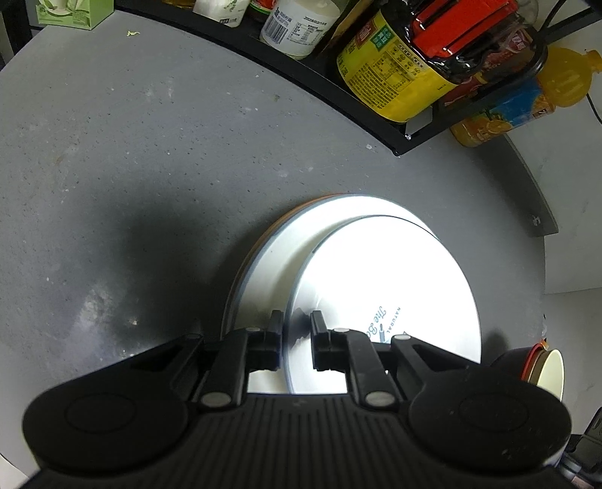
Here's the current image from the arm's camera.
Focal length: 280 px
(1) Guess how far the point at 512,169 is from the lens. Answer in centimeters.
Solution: approx. 41.6 cm
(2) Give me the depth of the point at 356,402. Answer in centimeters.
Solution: approx. 6.0 cm
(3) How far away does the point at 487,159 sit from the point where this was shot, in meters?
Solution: approx. 0.395 m
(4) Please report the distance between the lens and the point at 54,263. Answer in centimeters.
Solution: approx. 12.6 cm
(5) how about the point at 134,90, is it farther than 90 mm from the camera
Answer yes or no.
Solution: yes
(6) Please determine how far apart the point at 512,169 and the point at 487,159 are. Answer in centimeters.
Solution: approx. 8.8 cm
